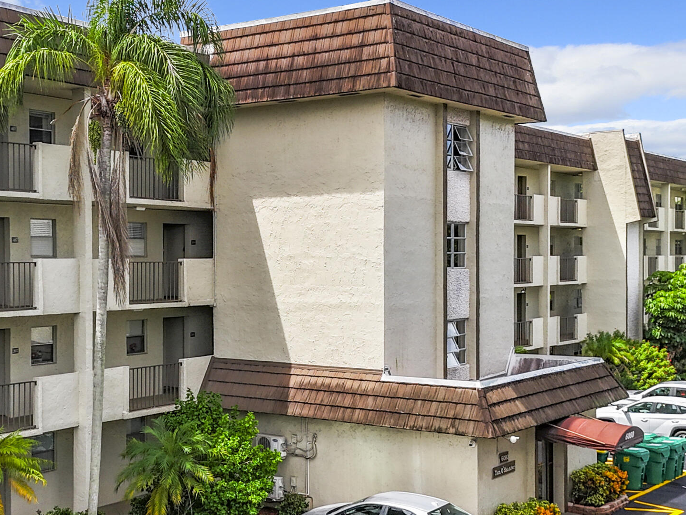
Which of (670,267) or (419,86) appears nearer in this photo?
(419,86)

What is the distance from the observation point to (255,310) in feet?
83.2

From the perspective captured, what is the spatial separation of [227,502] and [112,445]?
183 inches

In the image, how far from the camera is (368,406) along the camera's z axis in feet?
74.9

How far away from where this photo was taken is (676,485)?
93.8 feet

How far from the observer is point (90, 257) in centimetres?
2174

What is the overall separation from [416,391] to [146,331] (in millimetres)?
7813

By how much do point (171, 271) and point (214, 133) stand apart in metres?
5.13

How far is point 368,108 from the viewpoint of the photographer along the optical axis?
23.8 m

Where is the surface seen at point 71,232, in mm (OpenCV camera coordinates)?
(-6747, -634, 22950)

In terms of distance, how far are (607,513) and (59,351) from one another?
48.5 feet

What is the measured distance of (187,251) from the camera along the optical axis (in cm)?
2673

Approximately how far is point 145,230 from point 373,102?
7065 mm

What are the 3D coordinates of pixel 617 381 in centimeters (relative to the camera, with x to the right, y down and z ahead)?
(758, 347, 2704)

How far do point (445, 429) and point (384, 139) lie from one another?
7201mm

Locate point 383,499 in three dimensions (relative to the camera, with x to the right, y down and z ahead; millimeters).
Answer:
(864, 5303, 20595)

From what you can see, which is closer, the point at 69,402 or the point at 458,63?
the point at 69,402

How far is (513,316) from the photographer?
30881mm

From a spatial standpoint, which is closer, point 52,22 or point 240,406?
point 52,22

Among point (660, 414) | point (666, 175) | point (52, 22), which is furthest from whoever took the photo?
point (666, 175)

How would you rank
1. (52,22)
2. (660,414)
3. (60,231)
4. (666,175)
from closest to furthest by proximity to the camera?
1. (52,22)
2. (60,231)
3. (660,414)
4. (666,175)

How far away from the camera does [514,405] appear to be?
2261 centimetres

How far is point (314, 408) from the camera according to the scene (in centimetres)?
2348
